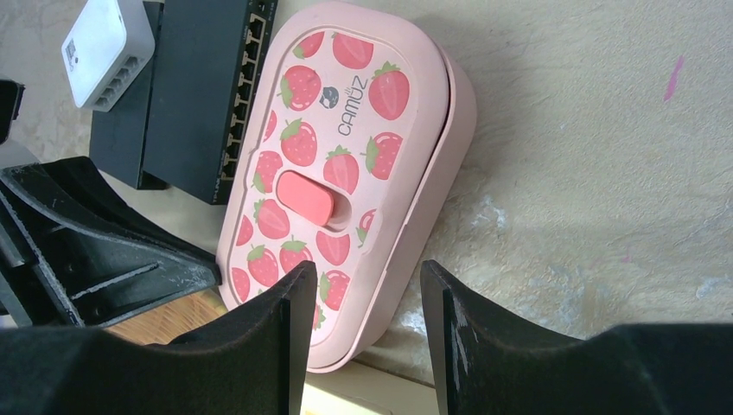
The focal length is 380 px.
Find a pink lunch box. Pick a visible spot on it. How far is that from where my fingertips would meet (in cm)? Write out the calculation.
Where the fingertips would meet: pixel (368, 279), depth ~ 14.8 cm
Pink lunch box: pixel (357, 138), depth ~ 17.3 cm
Ahead = object depth - fingertip depth = 17.3 - 14.8 = 2.5 cm
Right of the fingertips ~ -0.5 cm
Down from the fingertips ~ -6.0 cm
Total distance = sqrt(ahead**2 + right**2 + down**2) = sqrt(2.5**2 + (-0.5)**2 + (-6.0)**2) = 6.5 cm
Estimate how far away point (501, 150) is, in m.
0.192
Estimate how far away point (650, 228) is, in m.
0.162
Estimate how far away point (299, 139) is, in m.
0.191
